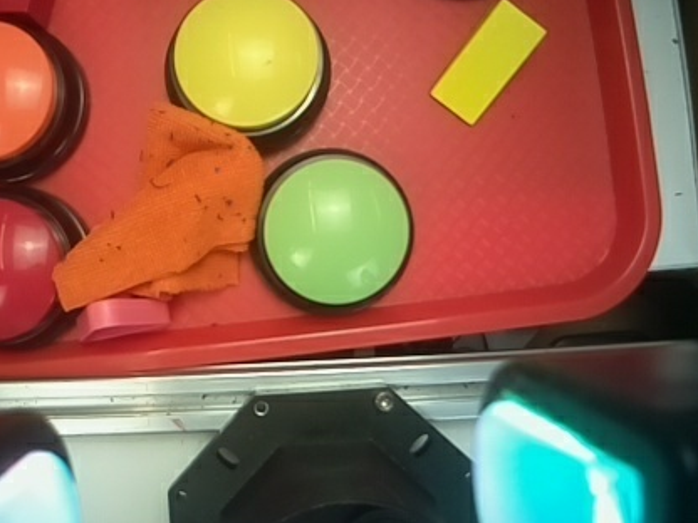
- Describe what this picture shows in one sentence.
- A red tray holds several round coloured buttons with dark rims, a crumpled orange cloth, a yellow block and a pink object, with dark gripper parts along the bottom edge.
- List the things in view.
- tray, round buttons, cloth, yellow block, pink object, gripper parts
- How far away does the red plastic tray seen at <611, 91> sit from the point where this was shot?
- About 13 inches.
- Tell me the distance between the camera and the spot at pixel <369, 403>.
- About 11 inches.
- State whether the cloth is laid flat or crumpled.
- crumpled and folded over
